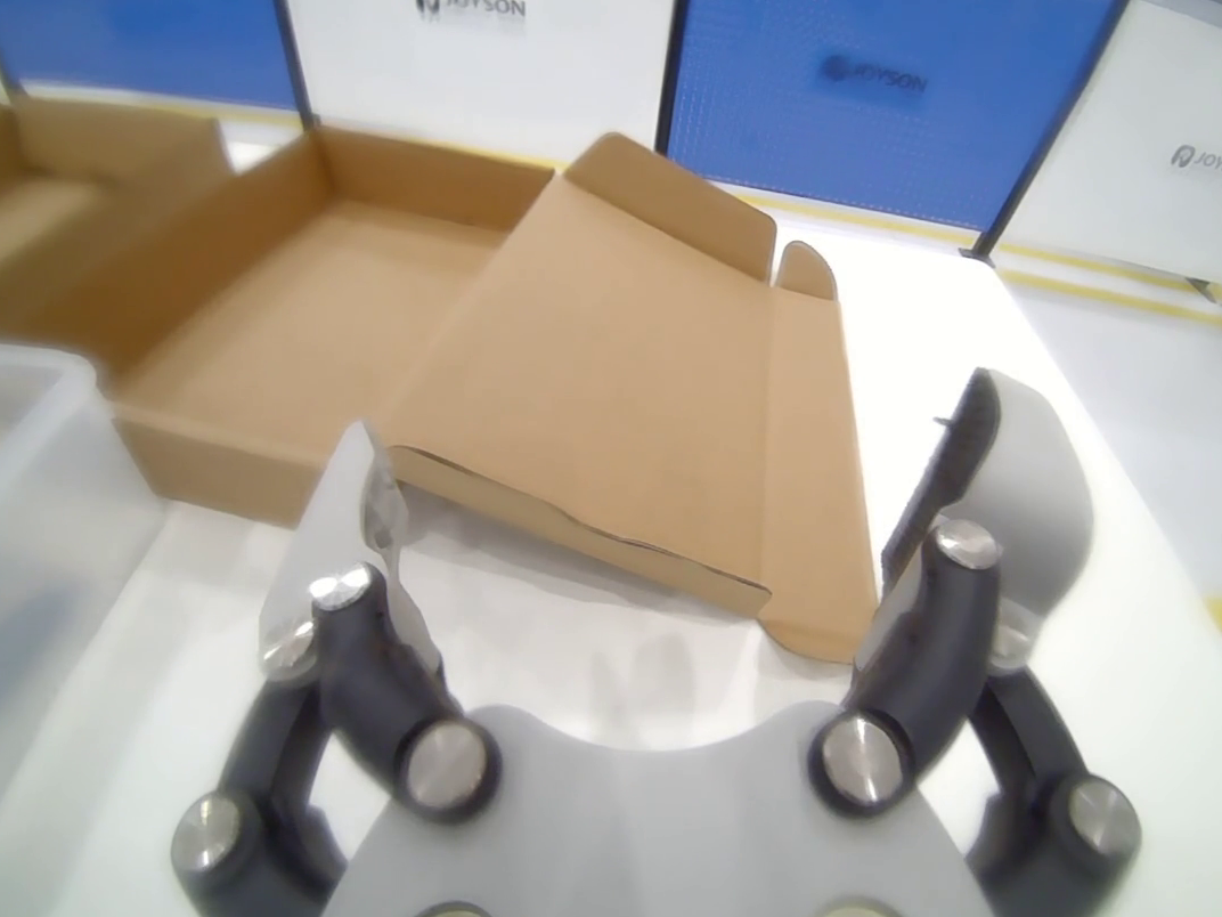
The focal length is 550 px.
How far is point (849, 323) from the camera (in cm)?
47.9
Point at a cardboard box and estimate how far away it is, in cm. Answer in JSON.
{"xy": [599, 371], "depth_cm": 32.4}
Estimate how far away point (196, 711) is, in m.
0.22
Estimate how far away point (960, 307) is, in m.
0.53
